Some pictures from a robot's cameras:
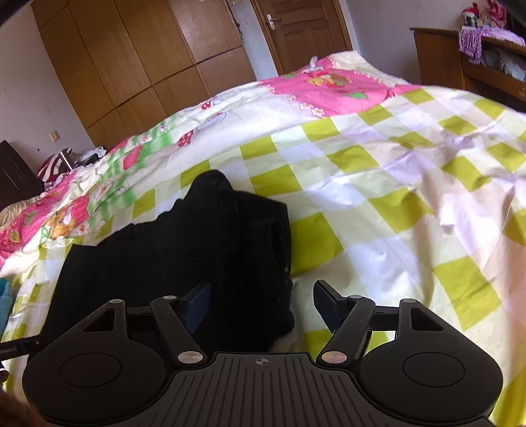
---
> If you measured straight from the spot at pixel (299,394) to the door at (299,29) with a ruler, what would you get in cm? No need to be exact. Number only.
282
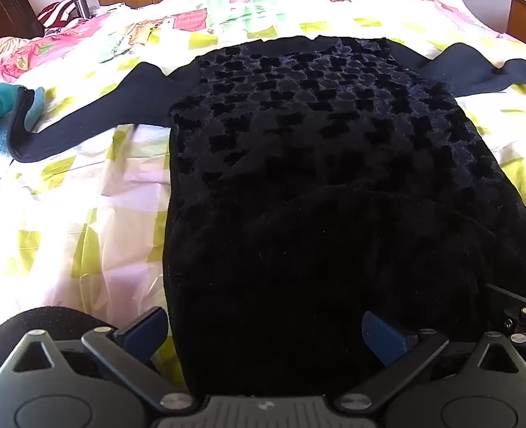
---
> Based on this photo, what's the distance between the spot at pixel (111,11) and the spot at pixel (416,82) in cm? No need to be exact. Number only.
127
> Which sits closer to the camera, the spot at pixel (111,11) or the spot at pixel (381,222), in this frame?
spot at pixel (381,222)
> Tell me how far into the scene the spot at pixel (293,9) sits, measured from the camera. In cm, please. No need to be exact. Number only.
55
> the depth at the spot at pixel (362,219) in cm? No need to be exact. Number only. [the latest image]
18
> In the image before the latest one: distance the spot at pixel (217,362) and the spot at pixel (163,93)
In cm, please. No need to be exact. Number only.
223
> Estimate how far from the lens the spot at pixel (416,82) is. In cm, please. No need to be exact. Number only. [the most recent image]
33
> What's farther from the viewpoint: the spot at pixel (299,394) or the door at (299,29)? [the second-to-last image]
door at (299,29)
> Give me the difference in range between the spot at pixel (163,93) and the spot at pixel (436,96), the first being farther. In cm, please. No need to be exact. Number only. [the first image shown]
142
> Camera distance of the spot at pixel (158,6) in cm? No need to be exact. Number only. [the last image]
78
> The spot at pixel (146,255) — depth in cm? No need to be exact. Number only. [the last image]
21
